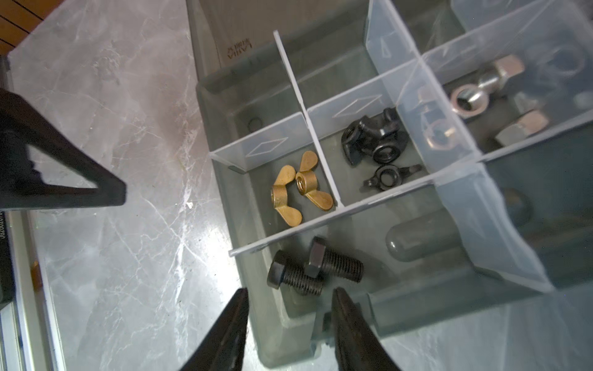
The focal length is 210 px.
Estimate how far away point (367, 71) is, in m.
0.185
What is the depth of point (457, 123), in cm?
10.9
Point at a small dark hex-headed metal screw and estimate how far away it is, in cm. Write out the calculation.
Position in the image: (285, 272)
Edge pixels: (270, 266), (322, 287)
Size in the image = √((322 − 270)² + (287 − 266)²) = 56 px
True size ≈ 4.1 cm
Distance = focal length × true size ÷ size in the image = 210 × 4.1 ÷ 56 = 15.4 cm
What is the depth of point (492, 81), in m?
0.146
